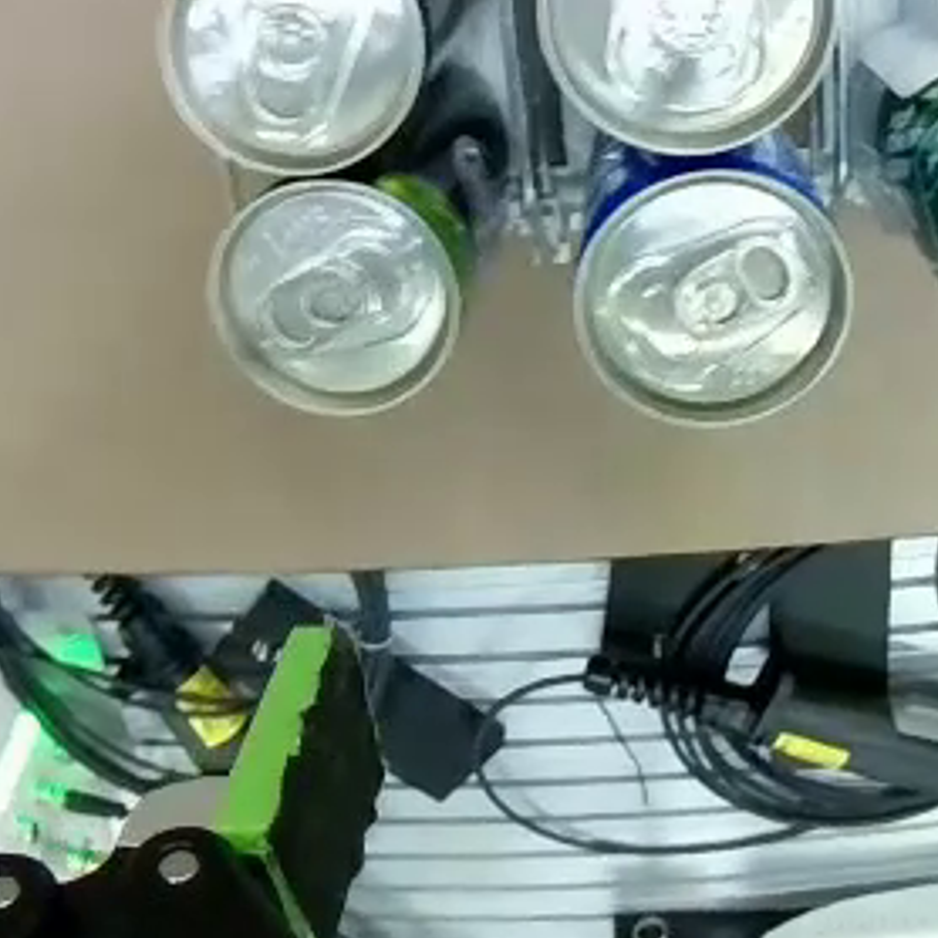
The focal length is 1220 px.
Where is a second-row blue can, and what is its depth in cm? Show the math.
Pixel: (716, 285)
Opposite edges: (574, 285), (847, 274)
Apparent size = √((847 − 574)² + (285 − 274)²) = 273 px
Actual size ≈ 5.1 cm
Distance from the camera = focal length × actual size / apparent size = 1220 × 5.1 / 273 = 22.8 cm
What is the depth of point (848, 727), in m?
0.57
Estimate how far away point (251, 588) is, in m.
0.60
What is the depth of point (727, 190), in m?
0.22
